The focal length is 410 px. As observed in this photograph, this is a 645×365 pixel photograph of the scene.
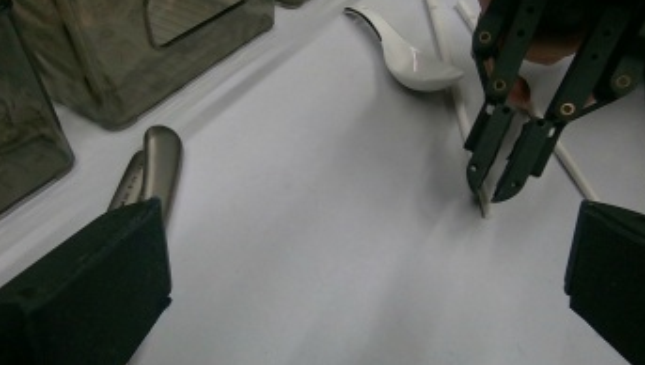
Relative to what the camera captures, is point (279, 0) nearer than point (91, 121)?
No

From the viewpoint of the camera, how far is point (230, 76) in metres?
0.255

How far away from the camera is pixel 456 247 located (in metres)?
0.188

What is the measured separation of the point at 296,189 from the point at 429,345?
0.092 m

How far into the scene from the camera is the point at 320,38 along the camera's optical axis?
11.64 inches

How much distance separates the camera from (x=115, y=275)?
2.79 inches

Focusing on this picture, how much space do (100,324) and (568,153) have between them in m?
0.256

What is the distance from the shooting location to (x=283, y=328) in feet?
0.508

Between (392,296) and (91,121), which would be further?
(91,121)

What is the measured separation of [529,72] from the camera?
0.974 feet

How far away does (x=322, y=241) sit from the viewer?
0.598 feet

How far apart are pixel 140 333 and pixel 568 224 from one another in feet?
0.668

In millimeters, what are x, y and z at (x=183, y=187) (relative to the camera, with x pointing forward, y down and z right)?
(194, 2, -66)

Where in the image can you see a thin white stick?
(484, 207)

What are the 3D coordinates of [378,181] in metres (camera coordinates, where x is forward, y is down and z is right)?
(0.210, -0.001, 0.029)

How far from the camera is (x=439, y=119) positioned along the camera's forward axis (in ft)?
0.816

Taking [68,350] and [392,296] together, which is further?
[392,296]

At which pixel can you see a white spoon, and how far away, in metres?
(409,49), 0.279 metres

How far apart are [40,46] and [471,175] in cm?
20.5
